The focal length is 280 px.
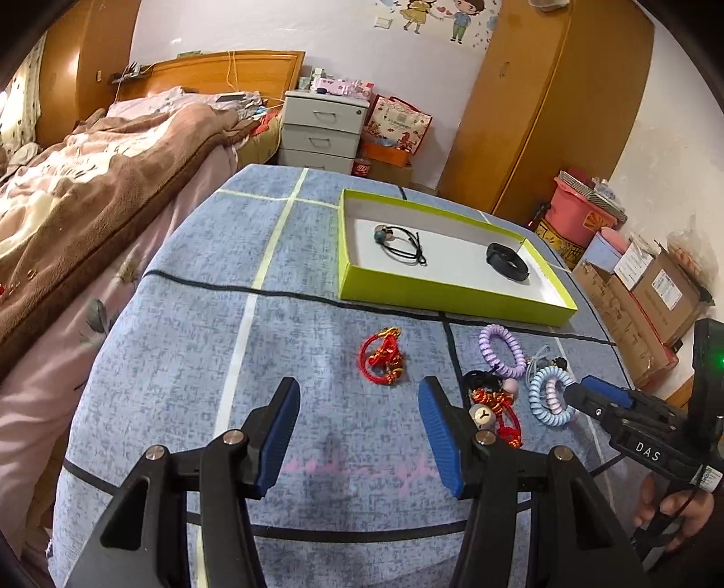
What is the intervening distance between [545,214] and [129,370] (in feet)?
4.455

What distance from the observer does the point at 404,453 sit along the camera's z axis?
0.476 ft

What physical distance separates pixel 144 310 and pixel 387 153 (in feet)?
5.179

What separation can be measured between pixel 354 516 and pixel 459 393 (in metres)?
0.111

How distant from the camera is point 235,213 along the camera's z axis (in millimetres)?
269

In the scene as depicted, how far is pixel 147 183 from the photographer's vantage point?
0.416m

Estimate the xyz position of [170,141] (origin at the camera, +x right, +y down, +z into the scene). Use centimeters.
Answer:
(-53.9, -49.0, 55.2)

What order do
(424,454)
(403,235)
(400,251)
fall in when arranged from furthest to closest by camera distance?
(403,235) → (400,251) → (424,454)

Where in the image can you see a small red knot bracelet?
[385,358]

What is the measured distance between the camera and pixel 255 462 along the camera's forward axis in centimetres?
6.7

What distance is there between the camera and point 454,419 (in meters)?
0.087

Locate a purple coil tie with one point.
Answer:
(500,351)

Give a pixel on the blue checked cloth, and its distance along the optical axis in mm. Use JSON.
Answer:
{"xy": [204, 344], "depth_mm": 159}

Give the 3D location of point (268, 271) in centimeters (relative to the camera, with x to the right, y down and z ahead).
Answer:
(-7.4, -3.3, 22.0)

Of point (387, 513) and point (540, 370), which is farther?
point (540, 370)

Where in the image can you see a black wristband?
(507, 263)

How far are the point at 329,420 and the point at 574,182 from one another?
1219mm

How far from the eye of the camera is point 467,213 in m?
0.419

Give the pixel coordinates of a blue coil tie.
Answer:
(548,394)

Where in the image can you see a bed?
(91, 181)

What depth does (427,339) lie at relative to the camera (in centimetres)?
21.0

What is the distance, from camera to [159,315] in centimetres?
15.9
